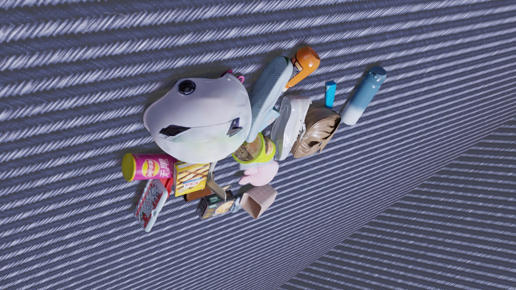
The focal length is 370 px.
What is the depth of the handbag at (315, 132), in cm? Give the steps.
Opposite edges: (322, 106), (300, 157)
Actual span ≈ 18.5 cm
Span in the image = √((322 - 300)² + (157 - 106)²) = 56 px
Depth = focal length × actual span / span in the image = 370 × 18.5 / 56 = 122.2 cm
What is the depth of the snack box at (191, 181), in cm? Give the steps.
Opposite edges: (173, 178), (207, 178)
Actual span ≈ 9.0 cm
Span in the image = 207 - 173 = 34 px
Depth = focal length × actual span / span in the image = 370 × 9.0 / 34 = 97.9 cm
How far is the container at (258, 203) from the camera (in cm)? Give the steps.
Opposite edges: (271, 185), (246, 211)
Actual span ≈ 13.5 cm
Span in the image = √((271 - 246)² + (211 - 185)²) = 36 px
Depth = focal length × actual span / span in the image = 370 × 13.5 / 36 = 138.8 cm
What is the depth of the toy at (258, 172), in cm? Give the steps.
Opposite edges: (238, 182), (277, 170)
Actual span ≈ 14.5 cm
Span in the image = √((277 - 238)² + (182 - 170)²) = 41 px
Depth = focal length × actual span / span in the image = 370 × 14.5 / 41 = 130.9 cm
